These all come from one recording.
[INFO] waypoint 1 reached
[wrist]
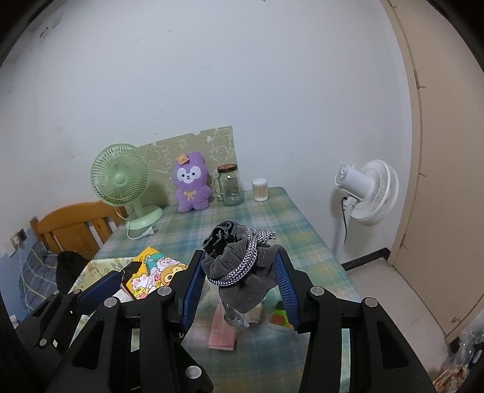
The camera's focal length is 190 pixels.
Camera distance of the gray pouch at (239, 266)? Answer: 9.9cm
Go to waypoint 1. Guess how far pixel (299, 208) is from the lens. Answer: 85.0cm
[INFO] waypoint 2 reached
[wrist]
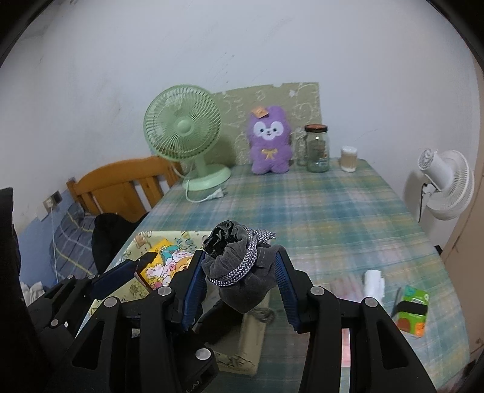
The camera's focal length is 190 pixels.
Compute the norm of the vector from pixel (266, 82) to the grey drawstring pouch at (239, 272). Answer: 61.0cm
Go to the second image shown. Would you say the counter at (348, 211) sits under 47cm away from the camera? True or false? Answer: True
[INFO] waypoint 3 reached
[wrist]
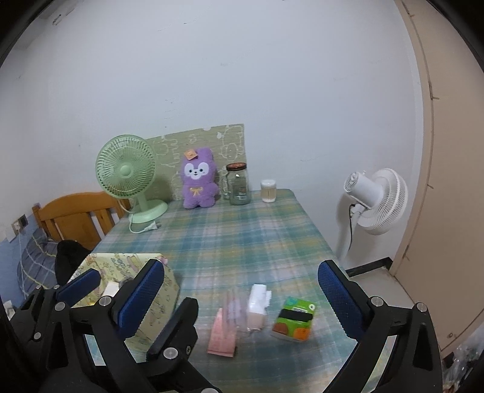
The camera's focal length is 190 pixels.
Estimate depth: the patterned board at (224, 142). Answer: 68.3cm
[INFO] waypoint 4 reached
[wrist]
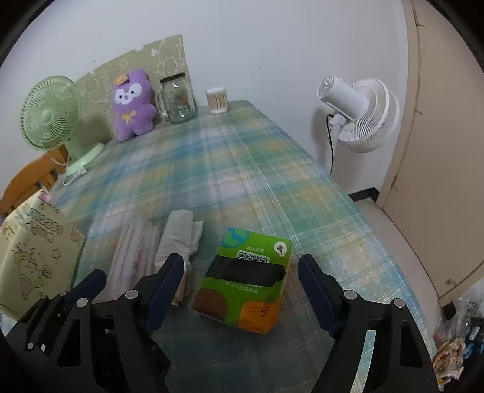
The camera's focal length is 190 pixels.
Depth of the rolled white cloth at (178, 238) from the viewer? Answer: 15.9cm
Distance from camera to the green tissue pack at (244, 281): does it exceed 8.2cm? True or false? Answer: True
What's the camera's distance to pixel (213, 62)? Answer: 44.6cm
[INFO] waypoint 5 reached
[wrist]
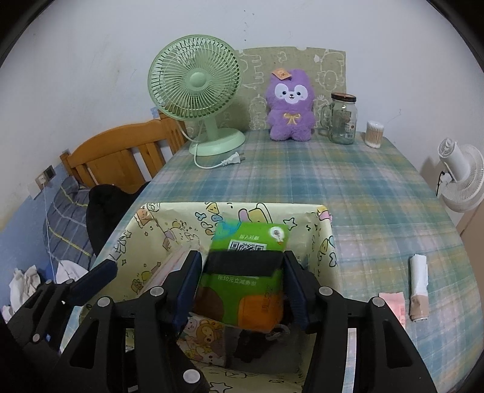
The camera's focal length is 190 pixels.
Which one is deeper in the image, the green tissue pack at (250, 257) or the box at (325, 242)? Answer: The box
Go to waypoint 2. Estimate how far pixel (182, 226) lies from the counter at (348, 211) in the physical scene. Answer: 38.1cm
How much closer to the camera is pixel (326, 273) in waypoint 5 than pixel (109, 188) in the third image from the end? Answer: 38.8cm
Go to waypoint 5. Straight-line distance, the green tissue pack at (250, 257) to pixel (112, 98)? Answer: 83.1cm
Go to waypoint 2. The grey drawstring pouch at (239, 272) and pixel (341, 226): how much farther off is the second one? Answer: 23.2cm
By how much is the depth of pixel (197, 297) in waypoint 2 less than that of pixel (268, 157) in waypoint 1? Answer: 64.7cm
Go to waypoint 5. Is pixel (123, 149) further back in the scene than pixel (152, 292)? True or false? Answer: True
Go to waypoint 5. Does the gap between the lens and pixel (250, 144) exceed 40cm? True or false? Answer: True
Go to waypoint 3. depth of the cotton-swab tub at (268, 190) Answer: 64.5cm
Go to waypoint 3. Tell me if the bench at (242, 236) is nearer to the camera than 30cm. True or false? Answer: False
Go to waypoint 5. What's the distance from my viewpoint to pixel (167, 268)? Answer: 20.1cm
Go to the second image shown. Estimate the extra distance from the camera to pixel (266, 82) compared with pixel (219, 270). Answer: 40.5cm
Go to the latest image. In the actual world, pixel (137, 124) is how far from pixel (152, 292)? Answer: 73.5cm
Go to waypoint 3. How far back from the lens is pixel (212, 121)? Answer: 64.4cm
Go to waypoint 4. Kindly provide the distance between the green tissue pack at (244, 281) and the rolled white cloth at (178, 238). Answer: 7.5cm
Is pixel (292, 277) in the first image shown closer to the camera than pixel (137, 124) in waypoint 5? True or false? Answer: True
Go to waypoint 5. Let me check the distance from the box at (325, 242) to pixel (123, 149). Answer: 84.6cm
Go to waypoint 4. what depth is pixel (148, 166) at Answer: 30.1cm
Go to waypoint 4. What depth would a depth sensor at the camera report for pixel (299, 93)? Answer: 56.5cm
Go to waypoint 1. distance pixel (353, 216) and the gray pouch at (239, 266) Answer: 76.1cm
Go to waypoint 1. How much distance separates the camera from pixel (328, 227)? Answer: 91.9cm
